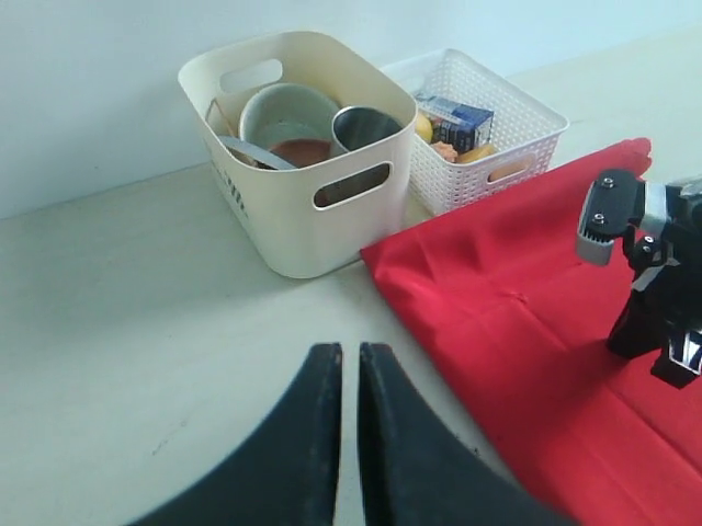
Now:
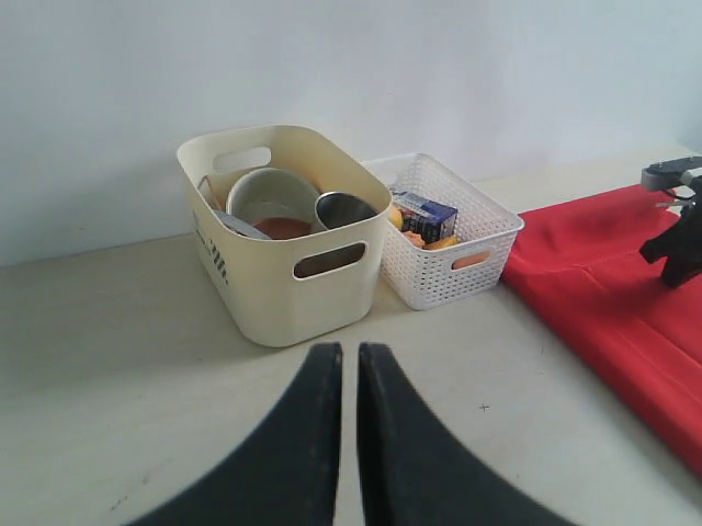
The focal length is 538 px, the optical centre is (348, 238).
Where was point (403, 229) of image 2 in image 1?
[432, 140]
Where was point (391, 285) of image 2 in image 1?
[422, 203]
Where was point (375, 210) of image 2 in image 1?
[400, 124]
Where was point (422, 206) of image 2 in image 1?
[453, 112]
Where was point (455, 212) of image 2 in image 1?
[491, 114]
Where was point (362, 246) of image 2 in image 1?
[386, 166]
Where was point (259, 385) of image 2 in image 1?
[290, 319]
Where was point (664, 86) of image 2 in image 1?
out of view
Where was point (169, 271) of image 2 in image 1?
[189, 204]
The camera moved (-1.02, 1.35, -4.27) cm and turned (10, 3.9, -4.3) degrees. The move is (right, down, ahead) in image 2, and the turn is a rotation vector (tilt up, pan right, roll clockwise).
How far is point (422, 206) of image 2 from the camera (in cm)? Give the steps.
Same point in image 1: (453, 112)
Lens distortion: small
Corrected for the turn = (453, 112) rotated by (-10, -3.9, 4.3) degrees = (419, 215)
Shift in y = 215 - 206 = 9 px, too small to triangulate
Depth by eye ~ 69.8 cm
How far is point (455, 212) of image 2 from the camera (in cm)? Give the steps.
Same point in image 1: (491, 114)
Lens distortion: small
Corrected for the turn = (491, 114) rotated by (-10, -3.9, 4.3) degrees = (455, 220)
Shift in y = 220 - 212 = 8 px, too small to triangulate
Depth by eye ~ 69.2 cm
